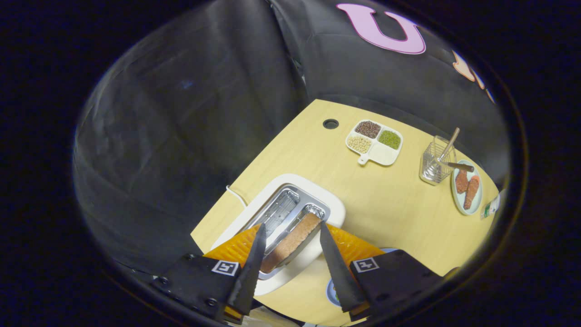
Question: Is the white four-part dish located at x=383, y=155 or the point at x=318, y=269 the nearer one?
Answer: point at x=318, y=269

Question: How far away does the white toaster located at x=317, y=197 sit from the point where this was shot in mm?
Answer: 182

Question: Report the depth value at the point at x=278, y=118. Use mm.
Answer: 700

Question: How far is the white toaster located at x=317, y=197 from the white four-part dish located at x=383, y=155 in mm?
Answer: 276

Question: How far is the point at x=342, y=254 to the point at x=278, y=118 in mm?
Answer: 719

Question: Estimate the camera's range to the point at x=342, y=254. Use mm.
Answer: 85

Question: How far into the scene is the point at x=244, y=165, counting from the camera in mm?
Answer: 673

